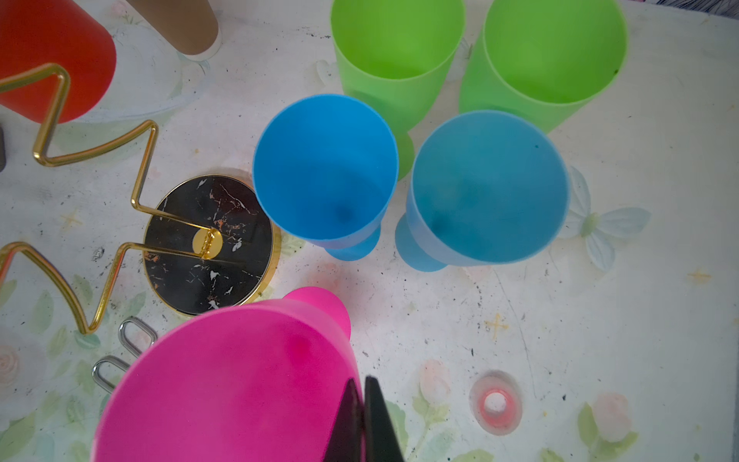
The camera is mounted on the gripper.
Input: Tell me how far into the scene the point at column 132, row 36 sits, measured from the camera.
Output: Depth: 0.362 m.
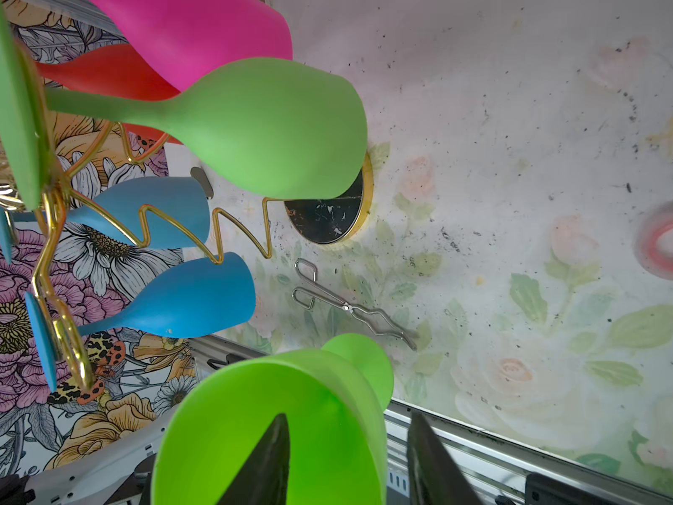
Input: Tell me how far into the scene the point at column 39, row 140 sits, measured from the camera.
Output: Depth: 0.103 m.
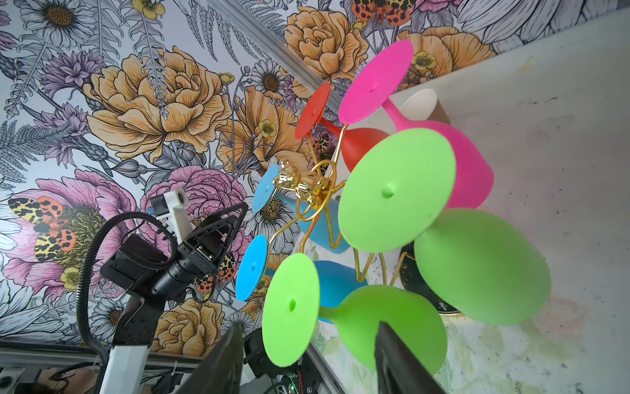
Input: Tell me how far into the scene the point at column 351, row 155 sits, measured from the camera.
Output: Depth: 0.316 m.
